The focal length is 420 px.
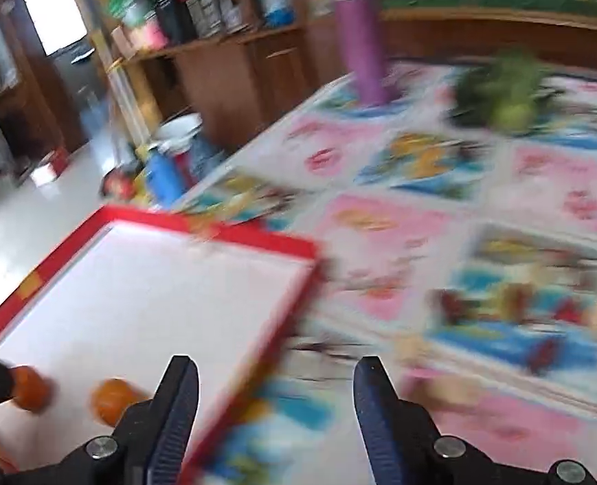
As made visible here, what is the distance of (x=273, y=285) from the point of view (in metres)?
0.330

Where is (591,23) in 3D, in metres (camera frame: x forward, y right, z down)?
(0.886, 0.859, -0.638)

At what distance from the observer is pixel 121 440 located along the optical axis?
0.076 m

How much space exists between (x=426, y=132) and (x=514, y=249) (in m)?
0.223

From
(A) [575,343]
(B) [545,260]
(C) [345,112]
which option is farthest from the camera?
(C) [345,112]

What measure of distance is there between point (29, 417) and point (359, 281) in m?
0.279

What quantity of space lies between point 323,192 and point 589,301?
0.273 meters

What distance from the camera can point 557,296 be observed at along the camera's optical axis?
0.260 m

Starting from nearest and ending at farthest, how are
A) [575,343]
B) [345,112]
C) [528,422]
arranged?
1. [528,422]
2. [575,343]
3. [345,112]

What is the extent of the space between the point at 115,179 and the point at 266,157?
2.078 meters

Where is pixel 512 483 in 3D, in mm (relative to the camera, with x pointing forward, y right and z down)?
(65, 42, 46)

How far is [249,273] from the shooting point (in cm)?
34.6

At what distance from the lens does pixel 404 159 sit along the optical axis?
1.459ft

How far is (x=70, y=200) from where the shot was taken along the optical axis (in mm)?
2563

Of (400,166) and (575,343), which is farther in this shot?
(400,166)

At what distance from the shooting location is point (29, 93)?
3.064 metres

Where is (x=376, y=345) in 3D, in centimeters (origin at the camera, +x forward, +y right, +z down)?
(27.0, 5.2, 6.8)

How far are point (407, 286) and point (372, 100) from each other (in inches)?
14.19

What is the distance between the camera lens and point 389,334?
27.6 centimetres

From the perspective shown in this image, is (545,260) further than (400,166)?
No

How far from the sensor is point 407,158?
0.447m

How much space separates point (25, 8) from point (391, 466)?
406.1cm
